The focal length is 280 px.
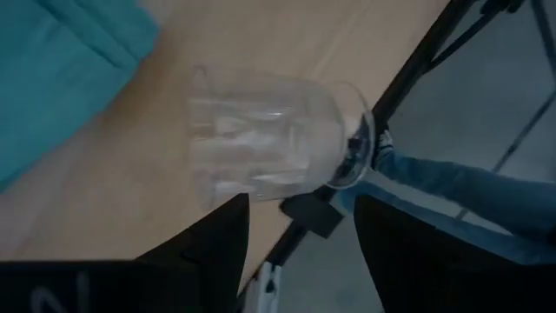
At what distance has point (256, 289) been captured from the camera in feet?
0.752

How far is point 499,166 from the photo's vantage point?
1.933 metres

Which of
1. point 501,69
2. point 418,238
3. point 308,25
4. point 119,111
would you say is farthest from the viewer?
point 501,69

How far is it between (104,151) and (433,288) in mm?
172

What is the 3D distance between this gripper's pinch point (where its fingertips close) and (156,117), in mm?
110

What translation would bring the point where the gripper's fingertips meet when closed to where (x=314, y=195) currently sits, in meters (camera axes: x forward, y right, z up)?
(0.120, 0.018, -0.010)

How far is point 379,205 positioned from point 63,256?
193mm

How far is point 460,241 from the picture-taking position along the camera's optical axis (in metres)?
0.068

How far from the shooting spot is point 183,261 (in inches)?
2.26

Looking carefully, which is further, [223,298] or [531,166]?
[531,166]

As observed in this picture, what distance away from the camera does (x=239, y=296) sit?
0.784 ft

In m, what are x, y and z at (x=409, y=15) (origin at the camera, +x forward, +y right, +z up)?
(0.211, 0.098, 0.109)

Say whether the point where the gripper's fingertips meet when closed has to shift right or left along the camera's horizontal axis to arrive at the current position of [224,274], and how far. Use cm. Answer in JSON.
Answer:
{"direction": "left", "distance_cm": 2.5}

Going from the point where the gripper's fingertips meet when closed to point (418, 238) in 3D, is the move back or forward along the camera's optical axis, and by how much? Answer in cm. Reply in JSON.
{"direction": "back", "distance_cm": 4.1}

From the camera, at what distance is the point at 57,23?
11.9 cm

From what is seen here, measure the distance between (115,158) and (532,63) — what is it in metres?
2.302

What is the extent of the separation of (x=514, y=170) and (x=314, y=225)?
8.040 ft

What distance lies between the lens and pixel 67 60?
12.6cm

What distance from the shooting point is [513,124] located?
1.823m

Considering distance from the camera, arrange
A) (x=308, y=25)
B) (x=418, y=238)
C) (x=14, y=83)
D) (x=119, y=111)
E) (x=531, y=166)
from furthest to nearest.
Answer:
(x=531, y=166), (x=308, y=25), (x=119, y=111), (x=14, y=83), (x=418, y=238)

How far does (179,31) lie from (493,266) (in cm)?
16.8

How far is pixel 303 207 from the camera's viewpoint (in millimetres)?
228

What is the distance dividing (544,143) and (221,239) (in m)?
2.784

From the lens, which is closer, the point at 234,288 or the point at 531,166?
the point at 234,288

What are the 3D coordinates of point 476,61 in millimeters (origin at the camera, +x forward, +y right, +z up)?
(1497, 1059, 526)

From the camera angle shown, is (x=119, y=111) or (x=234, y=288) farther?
(x=119, y=111)

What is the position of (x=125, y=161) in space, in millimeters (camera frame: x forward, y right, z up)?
(169, -93, -1)
